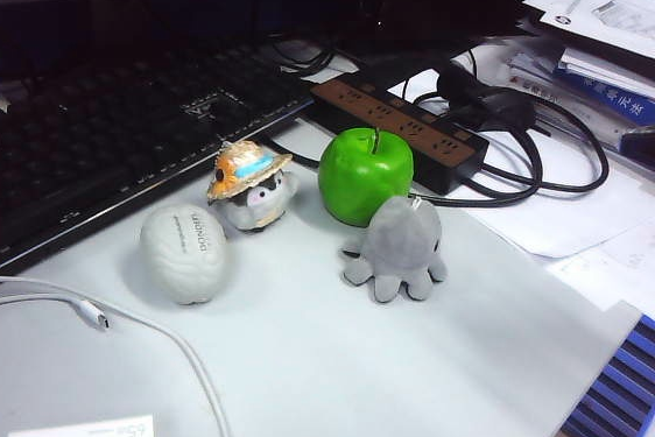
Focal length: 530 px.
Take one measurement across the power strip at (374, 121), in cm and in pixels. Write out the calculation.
Actual size: about 19.6 cm
Edges: (311, 89), (473, 172)
Size in pixels = sqrt((473 - 311)^2 + (172 - 89)^2) = 182 px
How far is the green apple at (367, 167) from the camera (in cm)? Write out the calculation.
Actual size: about 8.4 cm
Edges: (324, 203), (402, 139)
Size in pixels = sqrt((402 - 324)^2 + (203 - 139)^2) = 101 px
Depth = focal length * actual size / size in pixels = 530 * 8.4 / 101 = 44.1 cm
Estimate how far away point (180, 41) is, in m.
0.576
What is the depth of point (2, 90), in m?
0.498
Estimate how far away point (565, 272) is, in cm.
45.9
